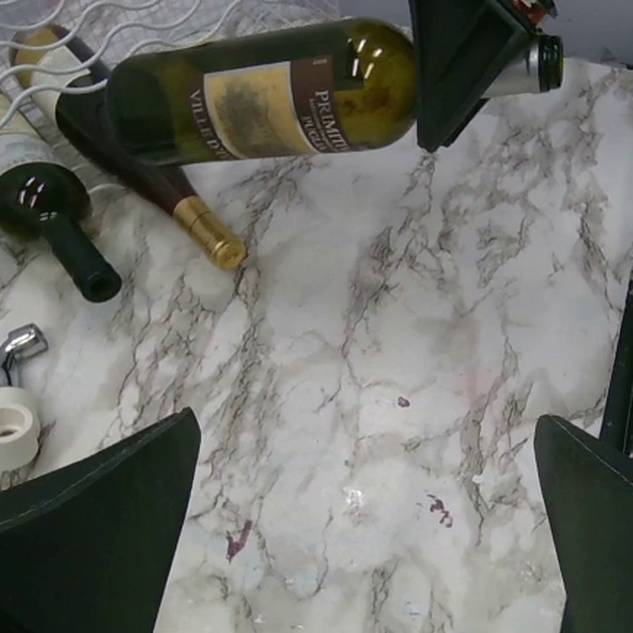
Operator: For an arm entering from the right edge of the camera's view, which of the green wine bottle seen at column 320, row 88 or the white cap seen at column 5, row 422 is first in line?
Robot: the green wine bottle
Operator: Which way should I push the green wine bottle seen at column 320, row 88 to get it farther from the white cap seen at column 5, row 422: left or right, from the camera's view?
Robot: right
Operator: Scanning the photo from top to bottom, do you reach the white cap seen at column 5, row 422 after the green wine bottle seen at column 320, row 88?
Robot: yes
